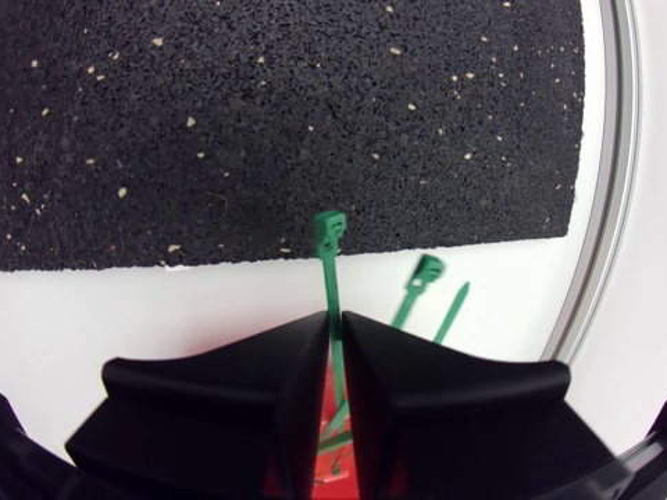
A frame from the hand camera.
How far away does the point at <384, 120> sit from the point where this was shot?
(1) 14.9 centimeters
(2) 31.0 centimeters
(1)
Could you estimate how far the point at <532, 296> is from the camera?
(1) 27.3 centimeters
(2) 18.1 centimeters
(1)
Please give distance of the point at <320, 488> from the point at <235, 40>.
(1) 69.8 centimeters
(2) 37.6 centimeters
(2)
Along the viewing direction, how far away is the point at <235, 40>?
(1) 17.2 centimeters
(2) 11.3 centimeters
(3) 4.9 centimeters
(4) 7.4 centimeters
(2)
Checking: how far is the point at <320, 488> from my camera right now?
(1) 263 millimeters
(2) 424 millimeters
(1)
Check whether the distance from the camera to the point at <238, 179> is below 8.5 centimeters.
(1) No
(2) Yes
(1)
